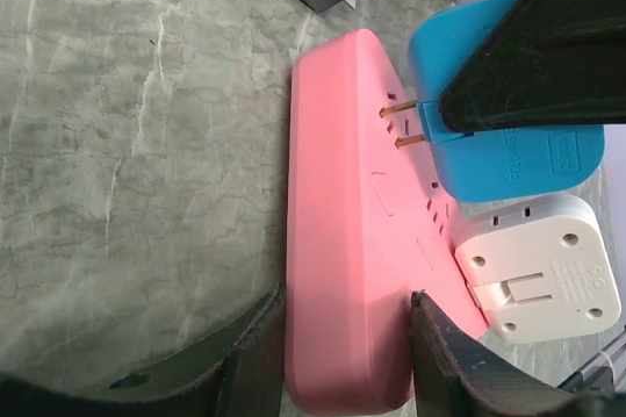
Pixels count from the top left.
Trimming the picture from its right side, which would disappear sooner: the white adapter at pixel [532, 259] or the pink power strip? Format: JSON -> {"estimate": "the white adapter"}
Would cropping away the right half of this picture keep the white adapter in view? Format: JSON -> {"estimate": "no"}
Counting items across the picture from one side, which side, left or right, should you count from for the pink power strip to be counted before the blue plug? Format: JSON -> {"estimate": "left"}
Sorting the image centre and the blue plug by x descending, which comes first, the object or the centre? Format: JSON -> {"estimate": "the object"}
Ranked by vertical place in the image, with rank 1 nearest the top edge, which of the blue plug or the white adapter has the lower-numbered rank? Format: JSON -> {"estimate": "the blue plug"}
